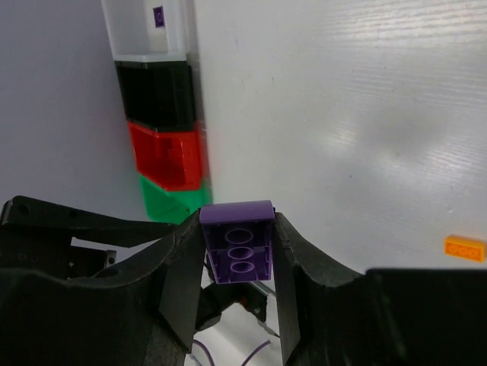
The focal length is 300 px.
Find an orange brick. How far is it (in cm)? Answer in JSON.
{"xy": [466, 248], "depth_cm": 28.1}
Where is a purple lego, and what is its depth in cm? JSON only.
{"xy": [237, 229], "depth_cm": 13.7}
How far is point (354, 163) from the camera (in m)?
0.351
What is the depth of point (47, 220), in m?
0.217
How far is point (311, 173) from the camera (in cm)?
40.7
